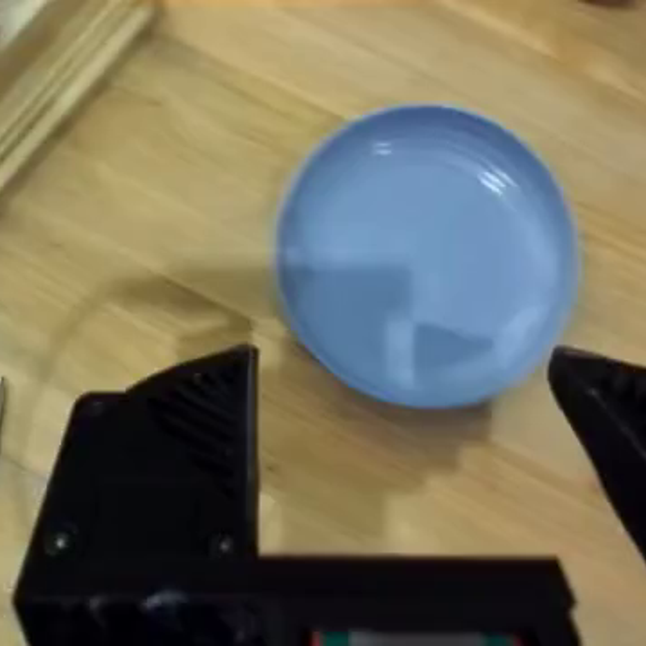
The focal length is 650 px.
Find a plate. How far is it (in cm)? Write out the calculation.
Location: (427, 253)
Edge pixels: (427, 106), (427, 408)
Span in the image = 408 - 106 = 302 px
Physical span ~ 18.3 cm
Depth = focal length * physical span / span in the image = 650 * 18.3 / 302 = 39.4 cm
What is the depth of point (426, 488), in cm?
40.1
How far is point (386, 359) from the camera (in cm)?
40.1
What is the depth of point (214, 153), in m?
0.423
